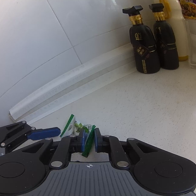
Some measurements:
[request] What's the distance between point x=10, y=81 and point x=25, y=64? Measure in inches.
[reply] 2.0 inches.
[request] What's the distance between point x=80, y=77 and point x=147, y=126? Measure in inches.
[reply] 5.7 inches.
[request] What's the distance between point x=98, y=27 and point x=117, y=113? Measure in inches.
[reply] 6.3 inches.
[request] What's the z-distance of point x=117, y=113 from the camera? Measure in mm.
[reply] 171 millimetres.
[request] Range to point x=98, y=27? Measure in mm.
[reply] 183 millimetres.
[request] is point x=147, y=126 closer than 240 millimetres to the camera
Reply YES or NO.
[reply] YES.
